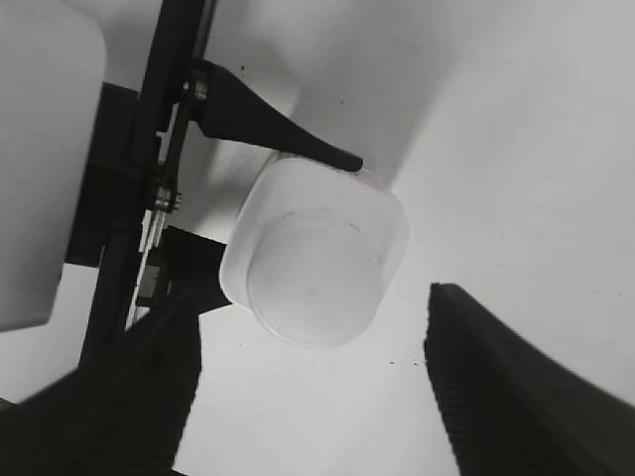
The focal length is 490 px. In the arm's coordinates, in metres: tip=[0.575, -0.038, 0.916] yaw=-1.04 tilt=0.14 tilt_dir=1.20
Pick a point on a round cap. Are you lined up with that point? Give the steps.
Round cap: pixel (315, 279)
Going straight down, the gripper lands at: (318, 293)
Gap right in the image ≈ -0.001 m
Gap up in the image ≈ 0.004 m
Image right, in the arm's axes = (cos(yaw), sin(yaw)) = (cos(-1.04), sin(-1.04)) = (0.506, -0.862)
Image up, in the arm's axes = (-sin(yaw), cos(yaw)) = (0.862, 0.506)
Move = gap right × image right + gap up × image up = -0.001 × (0.506, -0.862) + 0.004 × (0.862, 0.506) = (0.003, 0.003) m
Target = tip + move = (0.575, -0.038) + (0.003, 0.003) = (0.578, -0.035) m
Length of the move = √(0.003² + 0.003²) = 0.004 m
Lined up (within 0.02 m)? 0.004 < 0.02, so yes
